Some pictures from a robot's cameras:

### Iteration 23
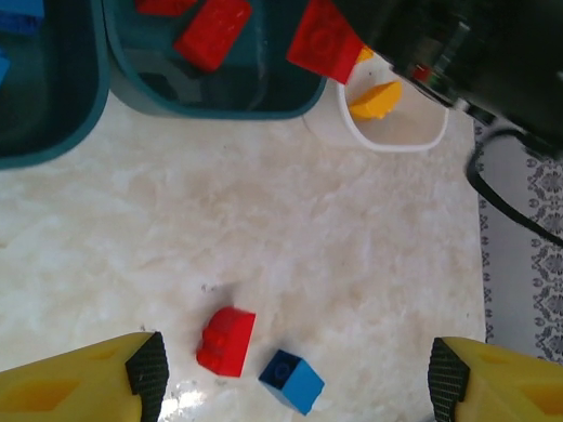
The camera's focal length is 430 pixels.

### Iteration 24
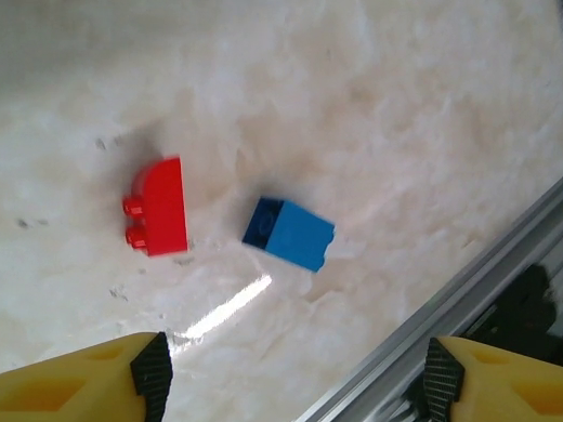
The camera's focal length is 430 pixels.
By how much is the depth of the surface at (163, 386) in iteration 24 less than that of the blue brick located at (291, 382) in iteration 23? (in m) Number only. 0.252
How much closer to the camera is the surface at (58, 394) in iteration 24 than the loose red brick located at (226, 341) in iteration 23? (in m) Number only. 0.236

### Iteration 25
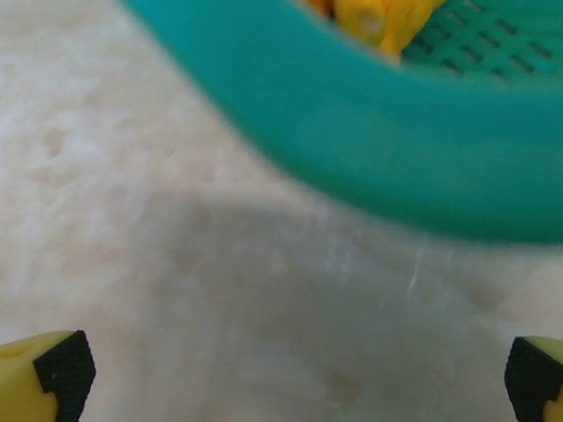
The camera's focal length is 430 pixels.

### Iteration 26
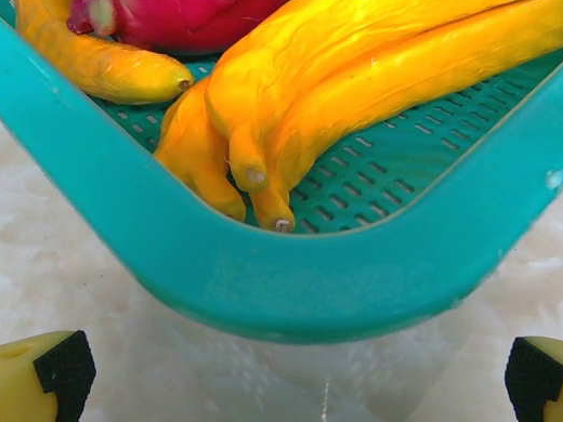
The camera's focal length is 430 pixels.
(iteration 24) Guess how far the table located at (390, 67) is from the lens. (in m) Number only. 0.306
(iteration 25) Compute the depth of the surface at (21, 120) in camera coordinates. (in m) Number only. 0.187
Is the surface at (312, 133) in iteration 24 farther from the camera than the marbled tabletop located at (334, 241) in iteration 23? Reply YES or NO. NO.
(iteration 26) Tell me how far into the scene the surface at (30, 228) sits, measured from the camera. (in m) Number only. 0.192
